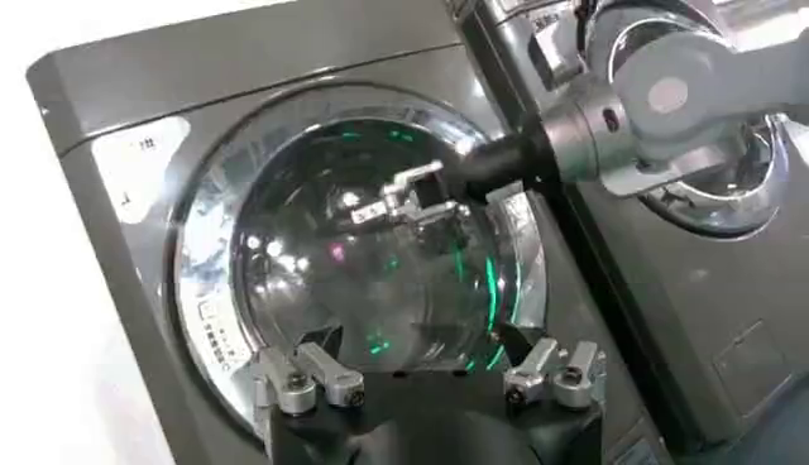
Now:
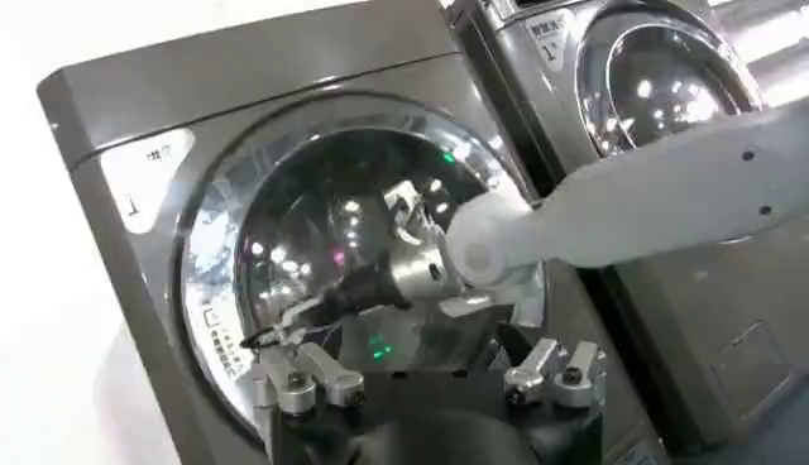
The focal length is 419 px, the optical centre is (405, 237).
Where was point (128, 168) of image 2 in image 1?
[120, 156]
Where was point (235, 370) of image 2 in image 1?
[230, 365]
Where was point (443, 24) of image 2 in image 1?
[445, 14]
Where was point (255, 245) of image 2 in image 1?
[252, 238]
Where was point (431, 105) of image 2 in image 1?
[432, 97]
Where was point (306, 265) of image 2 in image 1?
[303, 260]
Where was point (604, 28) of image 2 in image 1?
[608, 21]
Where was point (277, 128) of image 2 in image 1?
[275, 117]
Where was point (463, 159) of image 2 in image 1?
[466, 153]
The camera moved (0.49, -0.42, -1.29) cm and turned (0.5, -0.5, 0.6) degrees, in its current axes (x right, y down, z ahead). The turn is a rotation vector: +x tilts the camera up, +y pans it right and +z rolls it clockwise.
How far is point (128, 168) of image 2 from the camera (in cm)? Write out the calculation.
In image 1: (120, 156)
Lens distortion: small
Corrected for the turn = (120, 156) rotated by (-0.5, 0.5, -0.6) degrees = (125, 163)
Parallax in y = 163 - 168 = -5 px, too small to triangulate
Estimated depth ~ 56.3 cm
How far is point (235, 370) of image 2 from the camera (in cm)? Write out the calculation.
In image 1: (230, 365)
Lens distortion: small
Corrected for the turn = (230, 365) rotated by (-0.5, 0.5, -0.6) degrees = (235, 370)
Parallax in x = 235 - 235 = 0 px, too small to triangulate
Estimated depth ~ 51.5 cm
